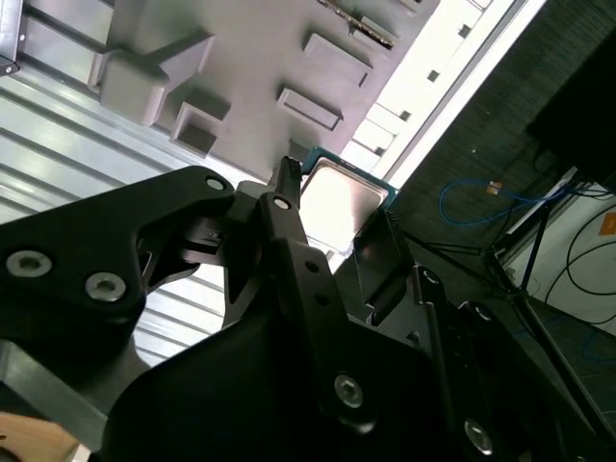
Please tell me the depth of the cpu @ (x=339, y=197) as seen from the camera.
~14.4 centimetres
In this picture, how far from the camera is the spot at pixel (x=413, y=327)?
~9.9 centimetres
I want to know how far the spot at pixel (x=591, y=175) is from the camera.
~98.1 centimetres
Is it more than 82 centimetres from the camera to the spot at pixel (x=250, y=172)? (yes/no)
No
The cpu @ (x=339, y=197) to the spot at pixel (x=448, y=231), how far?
~139.5 centimetres
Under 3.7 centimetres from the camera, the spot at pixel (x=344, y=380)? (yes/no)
No
